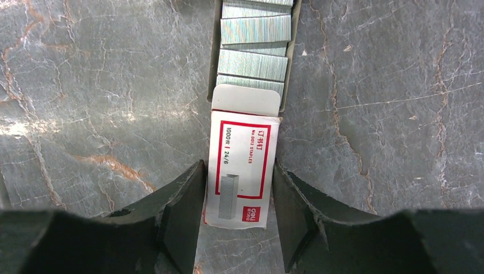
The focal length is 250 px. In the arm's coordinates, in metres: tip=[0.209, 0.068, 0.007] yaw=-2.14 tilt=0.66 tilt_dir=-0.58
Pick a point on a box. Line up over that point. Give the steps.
Box: at (246, 121)
Spot straight below the gripper: (238, 165)
Offset right in the image ~ 0.004 m
Offset up in the image ~ 0.030 m
Image right, in the arm's axes = (cos(yaw), sin(yaw)) = (cos(-2.14), sin(-2.14)) = (-0.539, -0.842)
Image up, in the arm's axes = (-sin(yaw), cos(yaw)) = (0.842, -0.539)
Move = offset right * image right + offset up * image up = 0.004 * (-0.539, -0.842) + 0.030 * (0.842, -0.539) = (0.023, -0.020) m
Target = tip + move = (0.209, 0.068) + (0.023, -0.020) = (0.232, 0.048) m
Length of the move = sqrt(0.023**2 + (-0.020)**2) = 0.030 m
Lined up already (within 0.02 m)? 0.030 >= 0.02, so no
